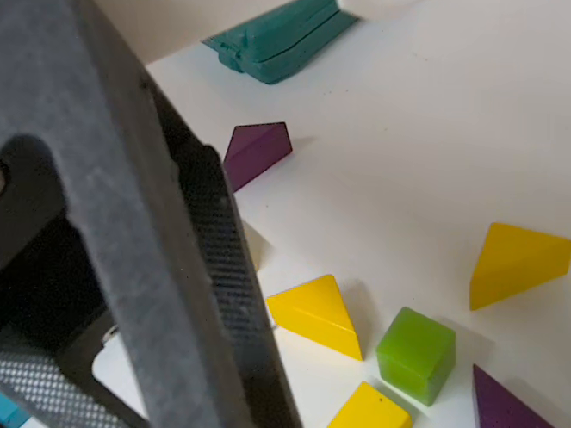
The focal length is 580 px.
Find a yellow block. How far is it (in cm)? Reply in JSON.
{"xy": [371, 424], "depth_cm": 29.4}
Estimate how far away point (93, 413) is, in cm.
11.8
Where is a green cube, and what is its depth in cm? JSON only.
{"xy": [417, 345], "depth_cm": 29.7}
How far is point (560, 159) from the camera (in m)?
0.37
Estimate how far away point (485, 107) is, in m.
0.42
